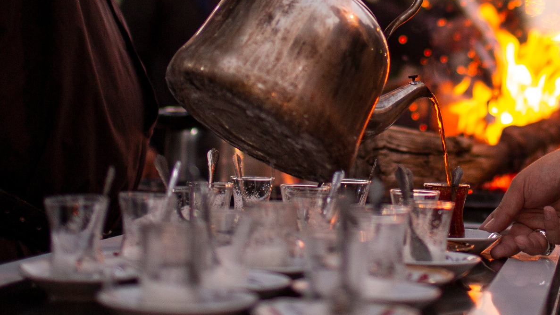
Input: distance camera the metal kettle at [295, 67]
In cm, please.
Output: 102.7
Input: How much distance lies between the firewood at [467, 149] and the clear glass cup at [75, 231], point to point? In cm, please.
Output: 109.0
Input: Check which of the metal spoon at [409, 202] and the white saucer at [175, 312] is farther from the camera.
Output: metal spoon
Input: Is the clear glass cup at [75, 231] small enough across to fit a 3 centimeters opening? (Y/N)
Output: N
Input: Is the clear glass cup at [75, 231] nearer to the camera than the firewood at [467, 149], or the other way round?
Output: clear glass cup
